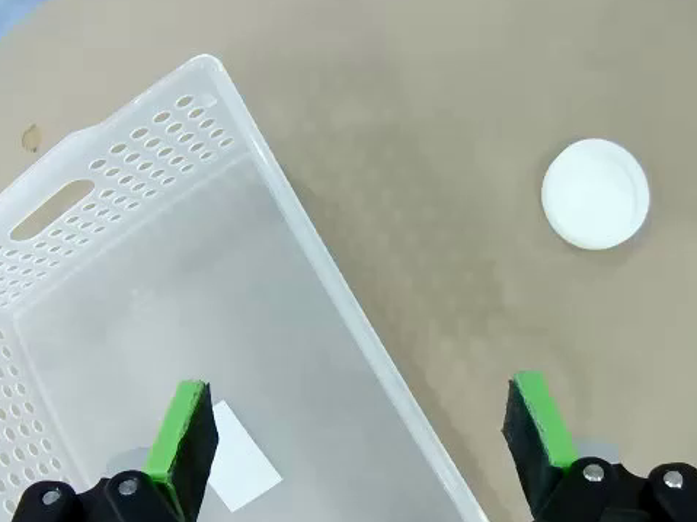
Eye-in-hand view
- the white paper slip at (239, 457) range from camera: 0.250m.
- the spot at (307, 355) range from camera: 0.251m.
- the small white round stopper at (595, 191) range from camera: 0.234m.
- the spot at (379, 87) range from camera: 0.261m.
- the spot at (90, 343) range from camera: 0.267m.
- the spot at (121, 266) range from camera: 0.268m.
